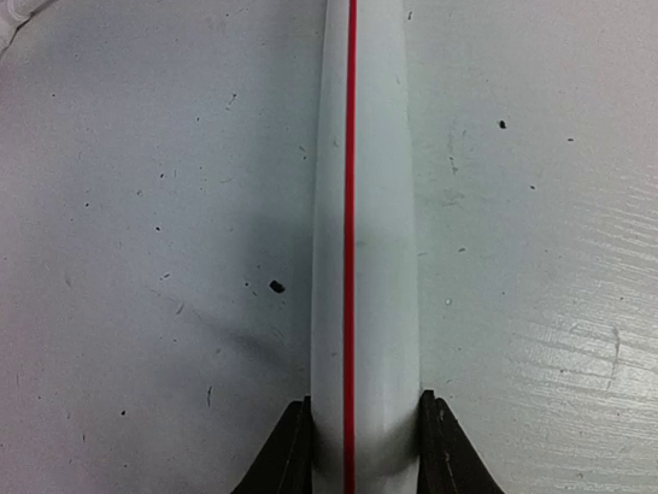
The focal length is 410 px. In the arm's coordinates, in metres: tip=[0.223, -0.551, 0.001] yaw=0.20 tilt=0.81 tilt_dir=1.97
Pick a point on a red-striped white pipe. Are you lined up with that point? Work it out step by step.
Red-striped white pipe: at (364, 392)
Spot straight below the gripper: (373, 414)
Gap right in the picture ≈ 0.000 m
Gap up in the picture ≈ 0.007 m
Picture right, in the arm's axes = (cos(yaw), sin(yaw)) = (cos(0.20), sin(0.20)) = (0.980, 0.199)
Picture up, in the arm's axes = (-sin(yaw), cos(yaw)) = (-0.199, 0.980)
Move = gap right × picture right + gap up × picture up = 0.000 × (0.980, 0.199) + 0.007 × (-0.199, 0.980) = (-0.001, 0.007) m
Goal = tip + move = (0.223, -0.551) + (-0.001, 0.007) = (0.222, -0.544) m
Distance to move = √((-0.001)² + 0.007²) = 0.007 m
Lined up (within 0.02 m)? 0.007 < 0.02, so yes
